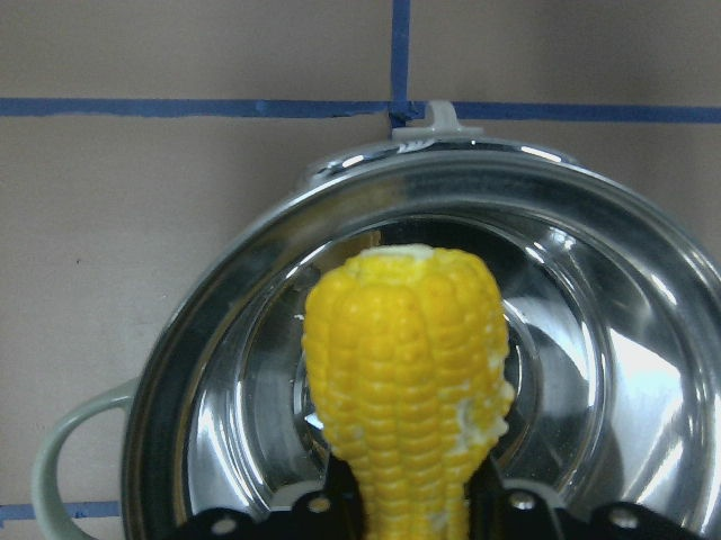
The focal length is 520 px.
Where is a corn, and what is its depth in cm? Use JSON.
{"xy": [407, 334], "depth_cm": 12.3}
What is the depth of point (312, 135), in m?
0.284
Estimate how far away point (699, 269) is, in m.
0.173
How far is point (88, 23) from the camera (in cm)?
26.7
